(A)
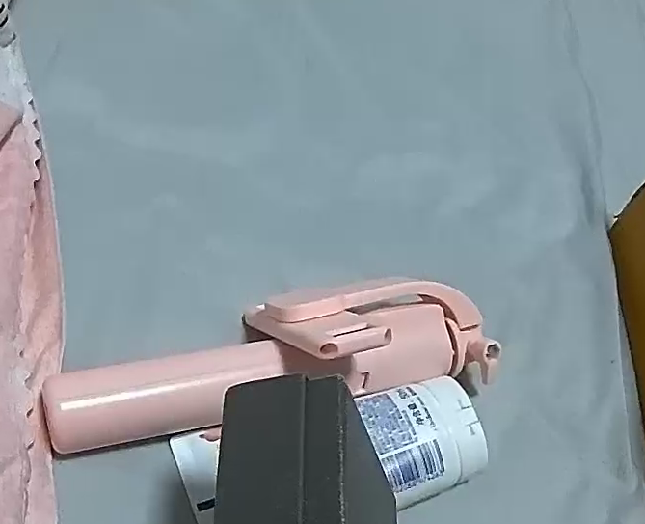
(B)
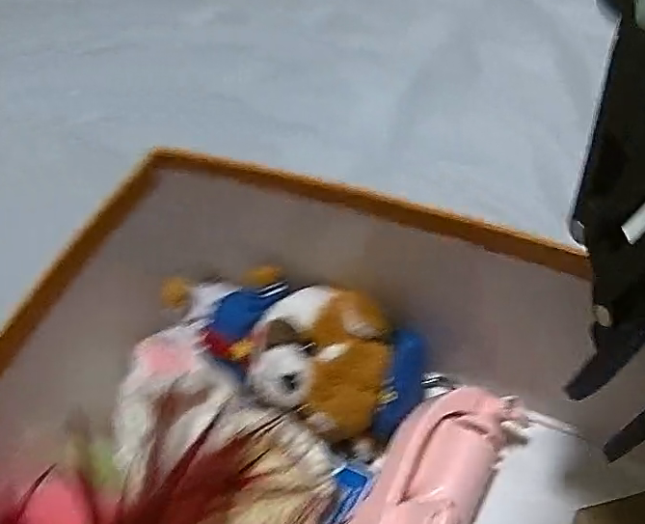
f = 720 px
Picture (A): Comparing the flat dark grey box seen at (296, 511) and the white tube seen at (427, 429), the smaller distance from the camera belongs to the flat dark grey box.
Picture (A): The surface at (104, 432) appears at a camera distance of nine inches.
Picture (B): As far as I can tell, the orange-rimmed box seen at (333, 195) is eleven inches from the camera.
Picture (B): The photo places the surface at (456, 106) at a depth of nineteen inches.
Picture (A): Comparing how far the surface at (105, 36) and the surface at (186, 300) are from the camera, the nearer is the surface at (186, 300).
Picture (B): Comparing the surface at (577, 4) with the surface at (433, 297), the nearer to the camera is the surface at (433, 297).
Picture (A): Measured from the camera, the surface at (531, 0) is twenty-three inches away.
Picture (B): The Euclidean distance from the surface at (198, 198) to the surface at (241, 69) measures twelve inches.
